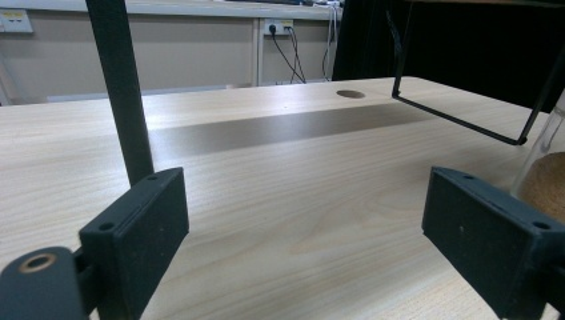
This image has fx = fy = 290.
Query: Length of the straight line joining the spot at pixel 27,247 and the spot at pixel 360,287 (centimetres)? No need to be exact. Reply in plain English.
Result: Straight-line distance, the spot at pixel 27,247 to the spot at pixel 360,287: 14 cm.
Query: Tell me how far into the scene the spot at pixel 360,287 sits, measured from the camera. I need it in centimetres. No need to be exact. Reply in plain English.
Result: The z-distance from the camera to the spot at pixel 360,287 is 12 cm.
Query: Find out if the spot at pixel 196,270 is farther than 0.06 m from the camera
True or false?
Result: True.
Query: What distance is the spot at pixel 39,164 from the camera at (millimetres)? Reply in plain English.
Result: In camera coordinates, the spot at pixel 39,164 has a depth of 188 mm.
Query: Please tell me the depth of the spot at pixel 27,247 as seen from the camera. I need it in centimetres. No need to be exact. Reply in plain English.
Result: The estimated depth of the spot at pixel 27,247 from the camera is 12 cm.
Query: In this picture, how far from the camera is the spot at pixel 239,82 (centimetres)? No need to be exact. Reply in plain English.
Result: The depth of the spot at pixel 239,82 is 133 cm.
